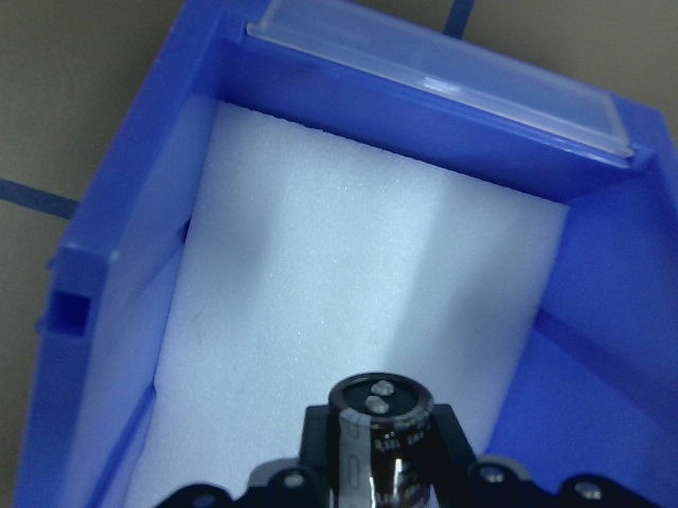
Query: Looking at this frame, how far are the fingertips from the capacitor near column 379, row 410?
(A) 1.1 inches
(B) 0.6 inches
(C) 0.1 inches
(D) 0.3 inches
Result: (A) 1.1 inches
